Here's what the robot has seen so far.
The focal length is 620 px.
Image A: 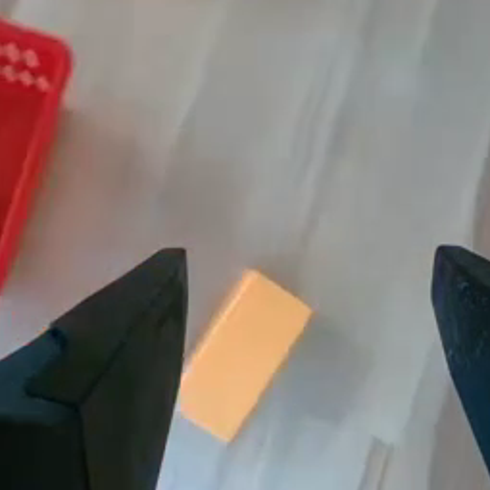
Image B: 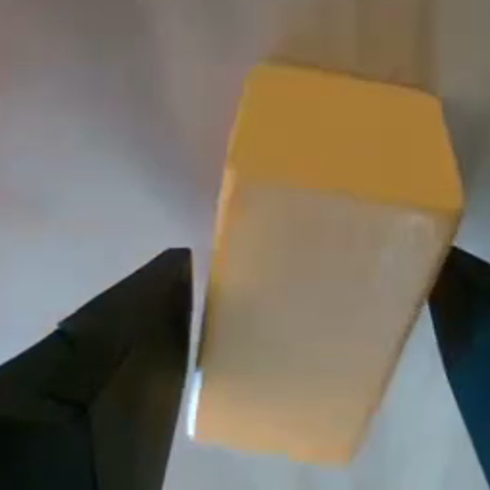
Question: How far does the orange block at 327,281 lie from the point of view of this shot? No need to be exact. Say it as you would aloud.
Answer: Eight centimetres

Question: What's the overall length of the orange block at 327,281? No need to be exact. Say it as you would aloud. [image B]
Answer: Six centimetres

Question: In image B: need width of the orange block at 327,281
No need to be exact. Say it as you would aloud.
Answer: Three centimetres

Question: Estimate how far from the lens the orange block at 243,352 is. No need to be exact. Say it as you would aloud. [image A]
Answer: Twenty-four centimetres

